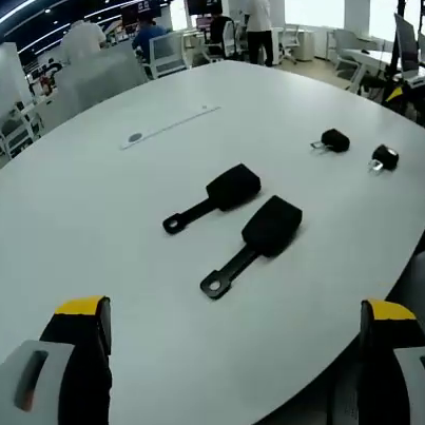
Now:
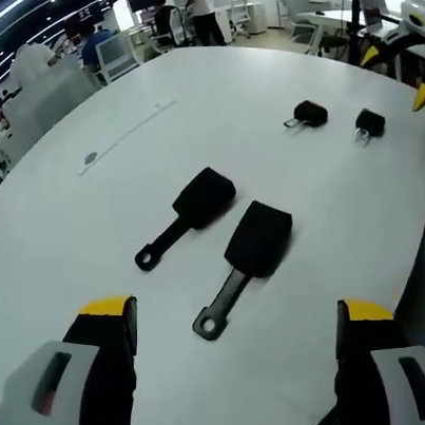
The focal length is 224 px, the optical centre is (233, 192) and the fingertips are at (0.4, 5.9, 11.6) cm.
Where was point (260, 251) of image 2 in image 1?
[271, 235]
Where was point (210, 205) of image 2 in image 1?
[237, 193]
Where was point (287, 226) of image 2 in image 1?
[297, 220]
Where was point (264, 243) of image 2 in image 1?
[276, 230]
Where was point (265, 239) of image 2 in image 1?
[277, 227]
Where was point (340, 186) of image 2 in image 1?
[348, 202]
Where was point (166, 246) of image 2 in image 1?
[192, 218]
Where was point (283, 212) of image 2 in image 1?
[296, 208]
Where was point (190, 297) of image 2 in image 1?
[204, 261]
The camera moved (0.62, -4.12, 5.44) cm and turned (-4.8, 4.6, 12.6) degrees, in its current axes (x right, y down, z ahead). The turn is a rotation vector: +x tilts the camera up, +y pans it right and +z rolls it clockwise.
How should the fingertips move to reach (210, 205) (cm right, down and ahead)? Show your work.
In image 1: (237, 193)
Lens distortion: small
Corrected for the turn = (237, 193) rotated by (4.8, -4.6, -12.6) degrees = (217, 175)
Disparity in y = 175 - 205 = -30 px
Pixels from centre = 175 - 192 = -17 px
Depth = (focal length × move down - pixels from centre × move ahead) / disparity = (224 × (-4.12) - (-17) × 5.44) / (-30) = (-922.88 - (-92.48)) / (-30) = -830.4 / (-30) = 27.7 cm
Right of the camera = (x - centre x) × depth / focal length = (210 - 233) × 27.7 / 224 = -2.8 cm
Down from the camera = (y - centre y) × depth / focal length = (205 - 192) × 27.7 / 224 = 1.6 cm
Offset = (right, down, depth) - fingertips = (-2.8, 1.6, 27.7) - (0.4, 5.9, 11.6) = (-3.2, -4.3, 16.1) cm
Between the fingers? no
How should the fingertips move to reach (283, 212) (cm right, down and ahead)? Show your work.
In image 1: (296, 208)
Lens distortion: small
Corrected for the turn = (296, 208) rotated by (4.8, -4.6, -12.6) degrees = (277, 177)
Disparity in y = 177 - 212 = -35 px
Pixels from centre = 177 - 192 = -15 px
Depth = (focal length × move down - pixels from centre × move ahead) / disparity = (224 × (-4.12) - (-15) × 5.44) / (-35) = (-922.88 - (-81.6)) / (-35) = -841.28 / (-35) = 24.0 cm
Right of the camera = (x - centre x) × depth / focal length = (283 - 233) × 24.0 / 224 = 5.4 cm
Down from the camera = (y - centre y) × depth / focal length = (212 - 192) × 24.0 / 224 = 2.1 cm
Offset = (right, down, depth) - fingertips = (5.4, 2.1, 24.0) - (0.4, 5.9, 11.6) = (5.0, -3.8, 12.4) cm
Between the fingers? no
